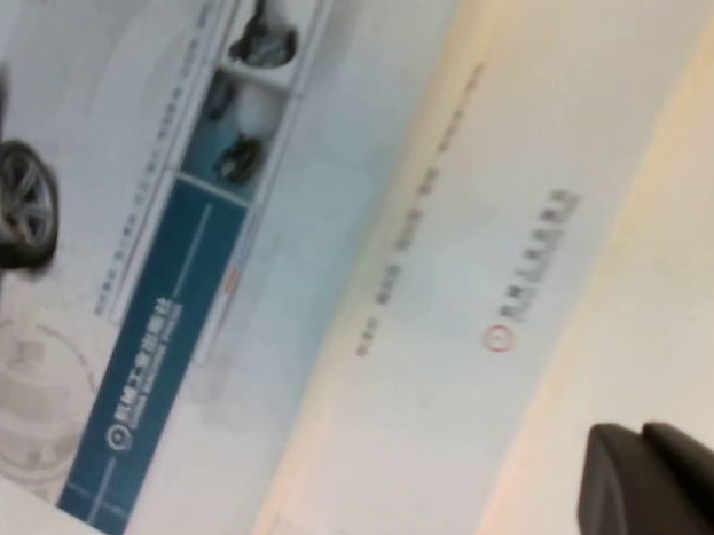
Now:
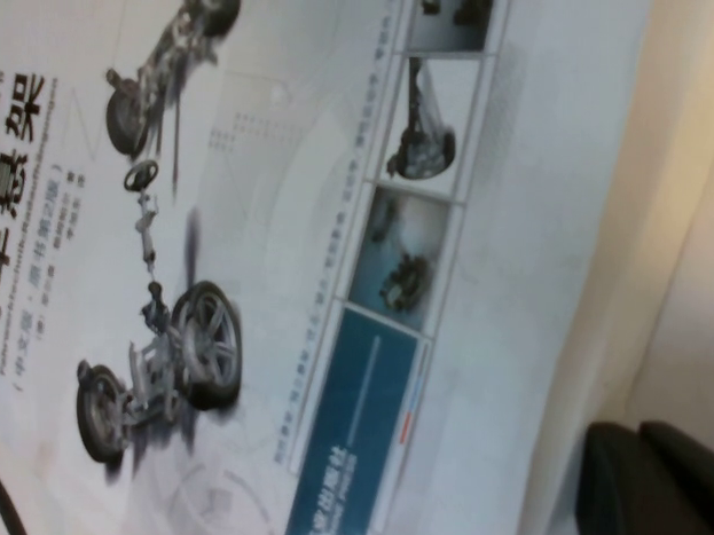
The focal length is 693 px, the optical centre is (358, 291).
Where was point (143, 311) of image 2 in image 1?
out of view
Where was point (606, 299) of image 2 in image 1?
[393, 184]
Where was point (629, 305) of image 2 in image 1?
[407, 190]
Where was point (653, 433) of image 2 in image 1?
on the gripper
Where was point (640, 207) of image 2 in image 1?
[421, 119]
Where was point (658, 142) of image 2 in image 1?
[437, 72]
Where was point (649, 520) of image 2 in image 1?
on the gripper
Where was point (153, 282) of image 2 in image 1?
out of view
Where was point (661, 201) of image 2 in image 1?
[435, 116]
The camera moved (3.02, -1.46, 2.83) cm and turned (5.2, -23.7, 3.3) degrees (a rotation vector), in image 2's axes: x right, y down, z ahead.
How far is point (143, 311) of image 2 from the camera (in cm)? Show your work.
Same point in image 1: out of view, so can't triangulate
Depth ≈ 20.8 cm
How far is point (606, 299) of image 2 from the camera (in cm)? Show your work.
Same point in image 1: (393, 184)
Lens distortion: small
With the camera's turn undone = (393, 184) rotated by (-5.2, 23.7, -3.3) degrees = (697, 229)
Shift in x = 697 − 606 = 91 px
Pixels from centre = 697 − 358 = 339 px
Depth = (focal length × move right − pixels from centre × move ahead) ÷ shift = (693 × 3.02 − 339 × 2.83) ÷ 91 = (2092.86 − 959.37) ÷ 91 = 1133.49 ÷ 91 = 12.5 cm
